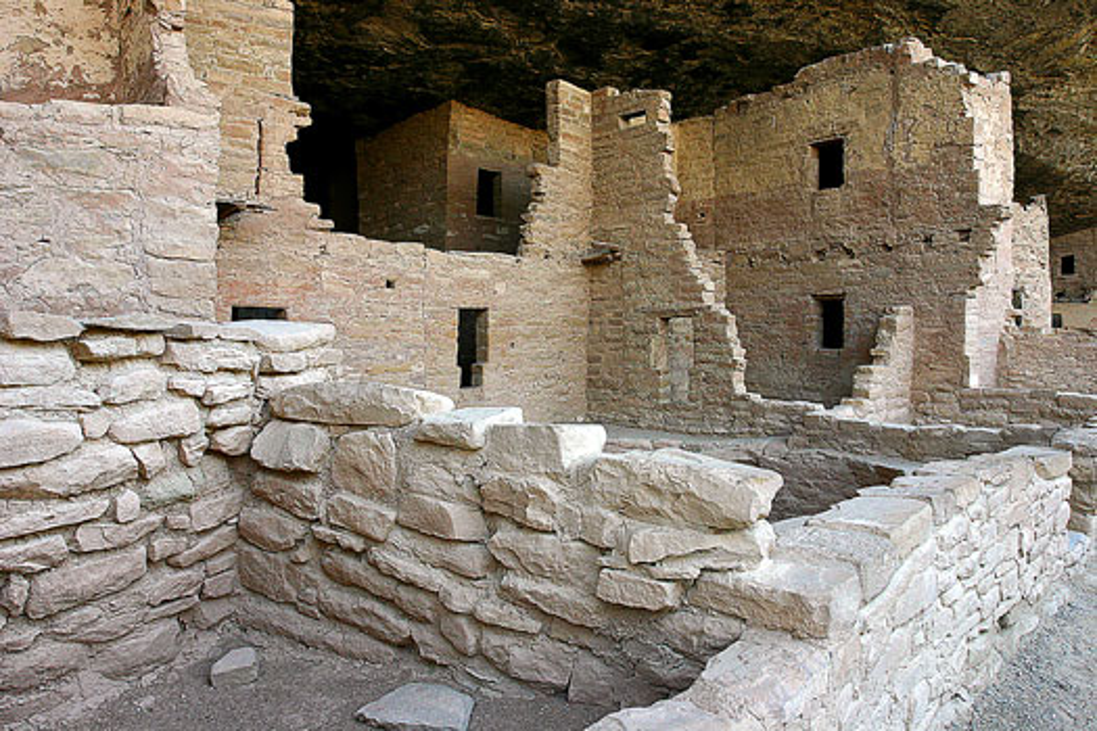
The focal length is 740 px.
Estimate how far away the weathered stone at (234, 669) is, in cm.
296.5
